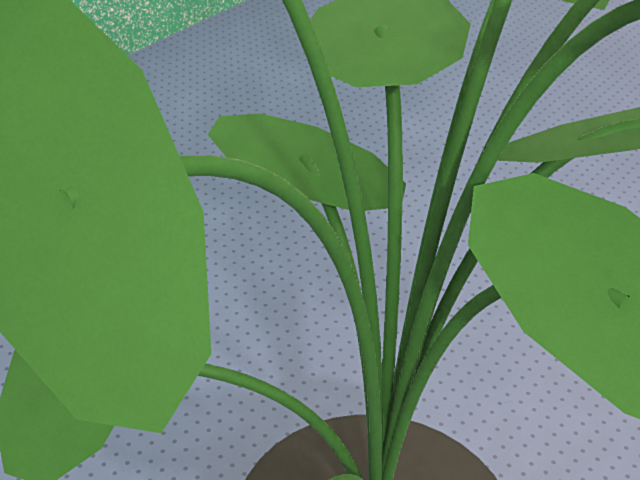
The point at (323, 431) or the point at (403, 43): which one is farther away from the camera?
The point at (323, 431)
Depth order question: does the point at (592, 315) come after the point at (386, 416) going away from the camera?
No
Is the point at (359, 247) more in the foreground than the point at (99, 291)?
No
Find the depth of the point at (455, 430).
47.9 cm
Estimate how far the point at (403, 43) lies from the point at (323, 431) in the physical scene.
12.2 cm
